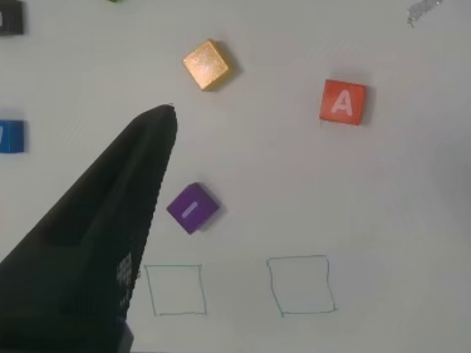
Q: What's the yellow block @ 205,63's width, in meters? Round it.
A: I'd say 0.03m.
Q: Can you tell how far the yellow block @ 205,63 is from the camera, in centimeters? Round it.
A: 32cm or so.
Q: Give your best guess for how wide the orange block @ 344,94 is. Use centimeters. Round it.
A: It's about 3cm across.
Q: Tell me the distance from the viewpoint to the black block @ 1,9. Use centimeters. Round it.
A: It's 35cm away.
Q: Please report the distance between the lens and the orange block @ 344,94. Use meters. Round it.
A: Close to 0.30m.
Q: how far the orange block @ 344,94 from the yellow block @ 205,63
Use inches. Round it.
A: Estimated: 4in.
